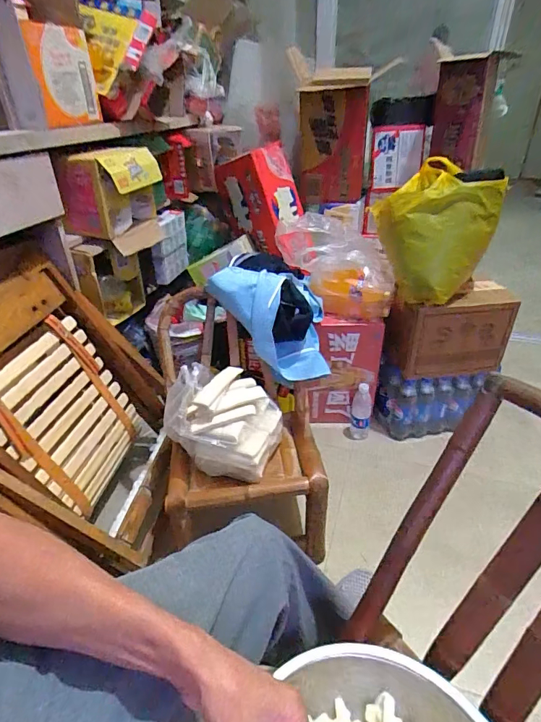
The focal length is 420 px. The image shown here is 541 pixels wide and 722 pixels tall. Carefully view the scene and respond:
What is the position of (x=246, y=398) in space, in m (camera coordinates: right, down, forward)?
(-0.054, 0.085, 0.949)

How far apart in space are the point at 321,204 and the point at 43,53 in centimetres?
90.1

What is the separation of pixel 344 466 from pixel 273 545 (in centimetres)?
80.9

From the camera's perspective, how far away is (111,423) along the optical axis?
1.162 metres

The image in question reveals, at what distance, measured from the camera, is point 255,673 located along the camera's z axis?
37.3cm

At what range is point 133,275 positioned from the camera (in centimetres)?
124.3

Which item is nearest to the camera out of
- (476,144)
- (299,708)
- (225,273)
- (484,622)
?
(299,708)

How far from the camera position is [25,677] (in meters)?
0.371

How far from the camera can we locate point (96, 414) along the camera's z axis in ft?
3.703

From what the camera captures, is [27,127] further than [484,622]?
Yes

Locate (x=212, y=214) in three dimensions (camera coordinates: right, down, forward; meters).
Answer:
(-0.228, -0.575, 1.629)

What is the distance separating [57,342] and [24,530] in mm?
729

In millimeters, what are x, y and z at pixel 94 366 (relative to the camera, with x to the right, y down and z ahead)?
(-472, 15, 1113)

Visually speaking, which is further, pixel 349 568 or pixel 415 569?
pixel 415 569

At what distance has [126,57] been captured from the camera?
1.129 m

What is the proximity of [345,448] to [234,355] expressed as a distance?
476mm

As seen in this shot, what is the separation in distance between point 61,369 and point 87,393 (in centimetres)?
9.9

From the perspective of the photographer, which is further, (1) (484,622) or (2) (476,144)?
(2) (476,144)

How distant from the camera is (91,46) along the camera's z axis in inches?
42.85

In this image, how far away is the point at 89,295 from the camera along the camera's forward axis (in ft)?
3.917

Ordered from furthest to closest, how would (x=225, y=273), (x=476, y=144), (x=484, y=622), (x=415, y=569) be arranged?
(x=476, y=144) → (x=415, y=569) → (x=225, y=273) → (x=484, y=622)

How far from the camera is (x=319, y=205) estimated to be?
4.936ft

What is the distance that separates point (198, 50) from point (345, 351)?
1.124 m
